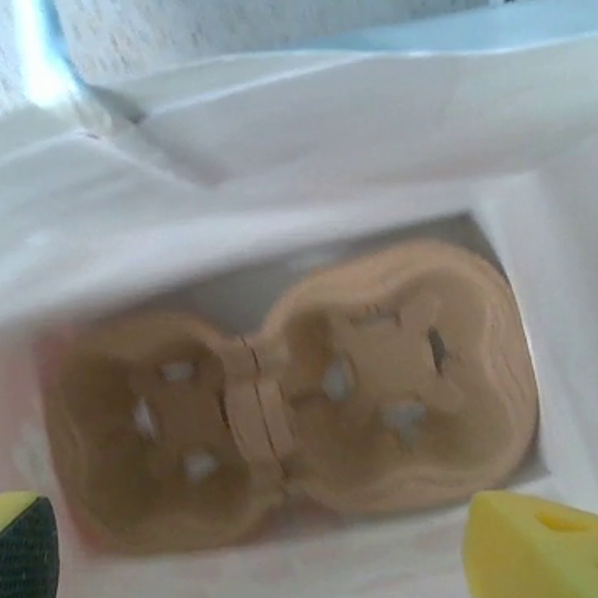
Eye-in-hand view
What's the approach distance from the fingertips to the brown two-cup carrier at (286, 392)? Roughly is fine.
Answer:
16 cm more.
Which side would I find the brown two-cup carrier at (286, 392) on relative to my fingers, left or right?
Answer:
Easy: right.
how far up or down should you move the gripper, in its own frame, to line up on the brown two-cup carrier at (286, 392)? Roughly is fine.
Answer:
It's 9 cm down in the gripper's frame.
